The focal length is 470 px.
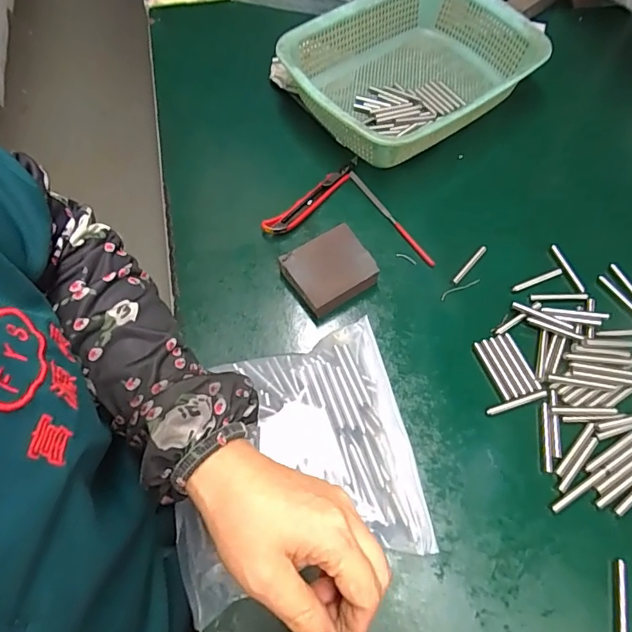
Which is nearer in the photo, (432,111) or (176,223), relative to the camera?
(176,223)

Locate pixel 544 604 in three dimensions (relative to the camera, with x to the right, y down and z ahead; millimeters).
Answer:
(172, 214, 371)

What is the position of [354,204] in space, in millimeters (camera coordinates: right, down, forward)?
(46, -132, 539)

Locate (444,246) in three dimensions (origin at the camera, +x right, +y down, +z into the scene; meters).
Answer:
(0.139, -0.077, 0.503)

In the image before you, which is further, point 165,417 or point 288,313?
point 288,313

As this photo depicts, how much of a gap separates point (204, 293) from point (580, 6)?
2.419 ft

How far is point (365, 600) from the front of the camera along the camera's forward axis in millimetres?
239

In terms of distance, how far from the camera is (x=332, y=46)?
59.8cm

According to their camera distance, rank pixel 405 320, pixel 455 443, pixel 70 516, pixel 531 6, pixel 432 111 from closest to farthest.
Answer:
1. pixel 70 516
2. pixel 455 443
3. pixel 405 320
4. pixel 432 111
5. pixel 531 6

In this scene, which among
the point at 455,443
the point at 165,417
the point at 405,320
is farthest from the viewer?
the point at 405,320

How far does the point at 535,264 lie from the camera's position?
1.621 feet

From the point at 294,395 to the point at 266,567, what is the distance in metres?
0.16

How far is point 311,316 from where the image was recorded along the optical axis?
48.0cm

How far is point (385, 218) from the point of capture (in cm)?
52.4

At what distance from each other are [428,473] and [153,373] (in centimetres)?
25.3

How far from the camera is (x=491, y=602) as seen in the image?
0.37 metres

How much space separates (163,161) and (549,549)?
0.55 meters

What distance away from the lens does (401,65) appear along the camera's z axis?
0.64 metres

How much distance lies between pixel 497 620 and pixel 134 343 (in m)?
0.33

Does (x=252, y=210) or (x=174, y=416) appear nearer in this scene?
(x=174, y=416)

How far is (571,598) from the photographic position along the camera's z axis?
1.219ft

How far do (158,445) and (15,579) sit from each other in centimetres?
8.0

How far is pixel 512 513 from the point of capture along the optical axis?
1.301 feet
